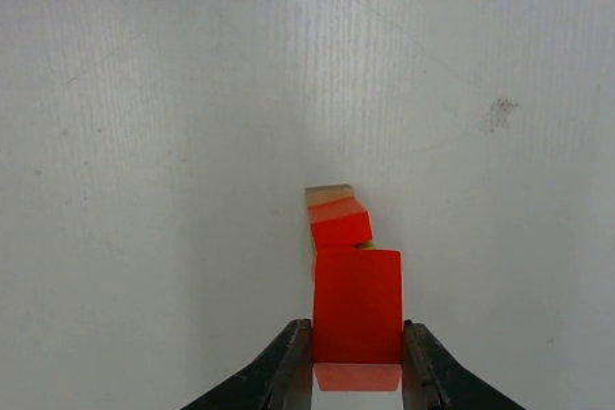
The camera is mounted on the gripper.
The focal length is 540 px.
**Question:** width of the red block at pixel (359,287)? [meters] Digits only.
**Answer:** 0.024

**Question:** Checking: how far is the red block at pixel (359,287) from my camera right now? [meters] Digits only.
**Answer:** 0.149

